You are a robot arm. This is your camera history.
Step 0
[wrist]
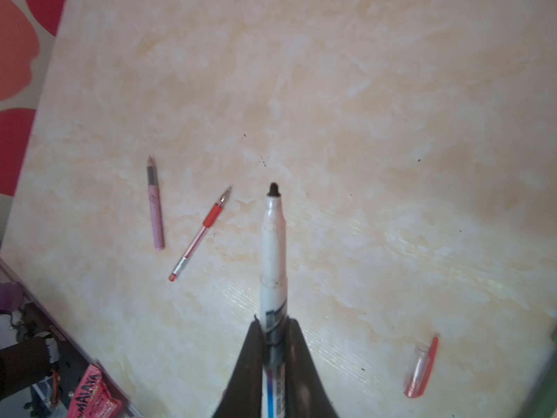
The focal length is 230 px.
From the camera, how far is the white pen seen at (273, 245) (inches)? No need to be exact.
Looks like 3 inches.

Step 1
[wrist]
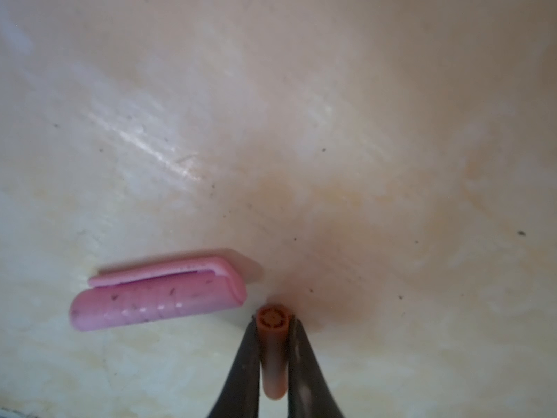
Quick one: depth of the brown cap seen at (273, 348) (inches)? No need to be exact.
Roughly 3 inches from the viewpoint.

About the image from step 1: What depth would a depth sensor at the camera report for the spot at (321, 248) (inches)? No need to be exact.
Estimated at 3 inches.

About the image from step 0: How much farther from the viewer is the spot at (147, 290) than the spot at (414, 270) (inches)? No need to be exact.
Just about 4 inches.

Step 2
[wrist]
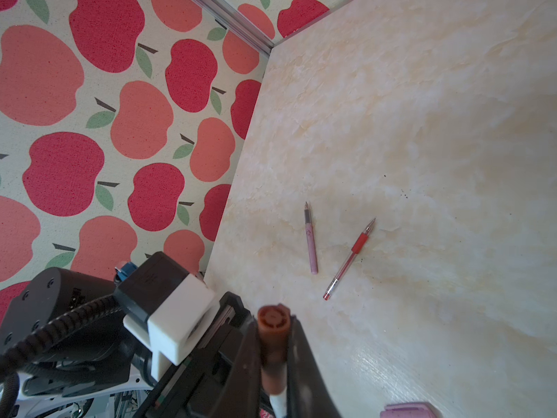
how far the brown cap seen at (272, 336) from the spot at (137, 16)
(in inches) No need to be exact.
Approximately 30 inches.

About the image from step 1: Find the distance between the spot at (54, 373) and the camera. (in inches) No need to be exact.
4 inches or so.

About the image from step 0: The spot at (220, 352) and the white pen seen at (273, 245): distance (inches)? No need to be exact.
10 inches or so.

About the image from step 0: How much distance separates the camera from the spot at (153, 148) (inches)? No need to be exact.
Around 13 inches.

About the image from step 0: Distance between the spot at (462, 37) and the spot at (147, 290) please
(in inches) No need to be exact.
Roughly 17 inches in a straight line.

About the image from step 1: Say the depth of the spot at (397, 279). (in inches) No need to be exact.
The depth is 4 inches.

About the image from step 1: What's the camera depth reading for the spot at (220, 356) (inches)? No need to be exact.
I'd estimate 4 inches.

